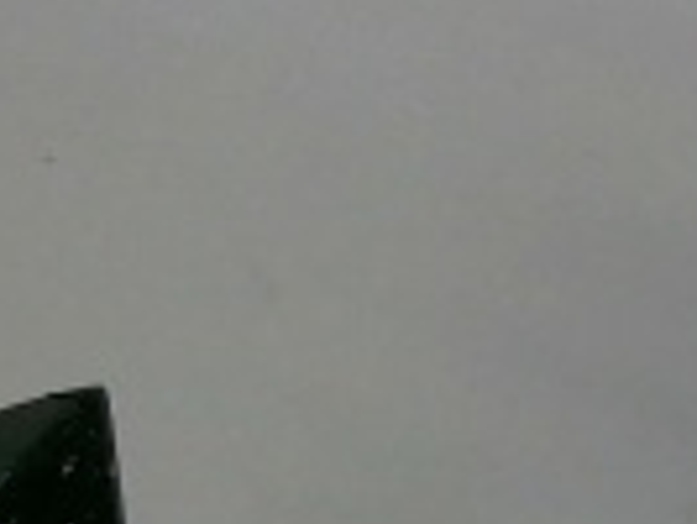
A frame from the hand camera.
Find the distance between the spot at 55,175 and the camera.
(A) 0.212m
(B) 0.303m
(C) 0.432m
A

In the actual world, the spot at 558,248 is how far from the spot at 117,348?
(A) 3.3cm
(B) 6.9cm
B

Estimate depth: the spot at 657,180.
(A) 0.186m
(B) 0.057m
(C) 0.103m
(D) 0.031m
A

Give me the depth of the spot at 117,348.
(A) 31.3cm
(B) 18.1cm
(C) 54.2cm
B

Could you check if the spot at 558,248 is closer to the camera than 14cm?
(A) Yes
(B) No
B

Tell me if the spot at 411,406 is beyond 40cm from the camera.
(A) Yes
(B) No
B

